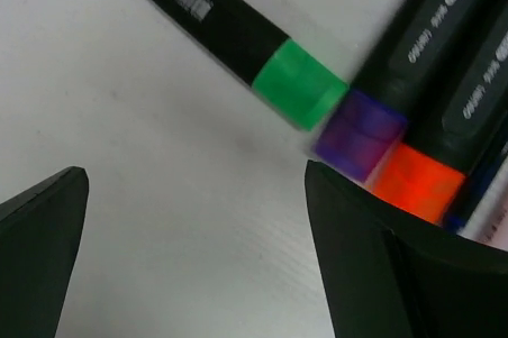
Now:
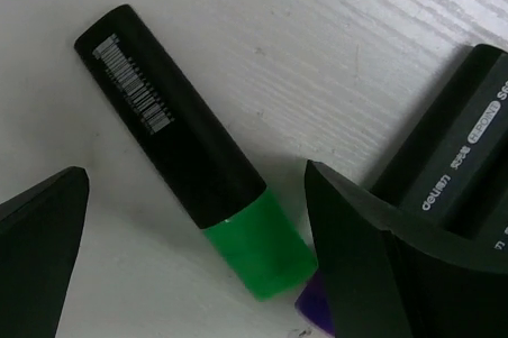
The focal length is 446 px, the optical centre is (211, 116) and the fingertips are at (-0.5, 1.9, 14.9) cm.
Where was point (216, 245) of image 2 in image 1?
[258, 91]
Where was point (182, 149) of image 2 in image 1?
[224, 26]
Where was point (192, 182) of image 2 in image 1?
[231, 48]
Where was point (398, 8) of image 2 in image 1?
out of view
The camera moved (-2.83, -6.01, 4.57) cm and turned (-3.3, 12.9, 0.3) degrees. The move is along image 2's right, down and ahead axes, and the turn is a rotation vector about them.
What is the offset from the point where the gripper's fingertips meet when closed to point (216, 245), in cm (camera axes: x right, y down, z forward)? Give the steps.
In image 1: (258, 91)
Lens distortion: small
Corrected for the turn = (258, 91) rotated by (3.3, -12.9, -0.3) degrees = (157, 65)
Shift in y = 65 - 245 = -180 px
Pixels from centre = 65 - 116 = -51 px
Depth = (focal length * move down - pixels from centre * move ahead) / shift = (446 * (-6.01) - (-51) * 4.57) / (-180) = (-2680.46 - (-233.07)) / (-180) = -2447.39 / (-180) = 13.6 cm
Right of the camera = (x - centre x) * depth / focal length = (216 - 211) * 13.6 / 446 = 0.2 cm
Down from the camera = (y - centre y) * depth / focal length = (245 - 116) * 13.6 / 446 = 3.9 cm
From the fingertips = (right, down, depth) - fingertips = (0.2, 3.9, 13.6) - (-0.5, 1.9, 14.9) = (0.7, 2.0, -1.3) cm
Between the fingers? yes
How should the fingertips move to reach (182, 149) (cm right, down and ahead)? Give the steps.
In image 1: (224, 26)
Lens distortion: small
Corrected for the turn = (224, 26) rotated by (3.3, -12.9, -0.3) degrees = (121, -3)
Shift in y = -3 - 149 = -152 px
Pixels from centre = -3 - 116 = -119 px
Depth = (focal length * move down - pixels from centre * move ahead) / shift = (446 * (-6.01) - (-119) * 4.57) / (-152) = (-2680.46 - (-543.83)) / (-152) = -2136.63 / (-152) = 14.1 cm
Right of the camera = (x - centre x) * depth / focal length = (182 - 211) * 14.1 / 446 = -0.9 cm
Down from the camera = (y - centre y) * depth / focal length = (149 - 116) * 14.1 / 446 = 1.0 cm
From the fingertips = (right, down, depth) - fingertips = (-0.9, 1.0, 14.1) - (-0.5, 1.9, 14.9) = (-0.4, -0.9, -0.8) cm
Between the fingers? maybe
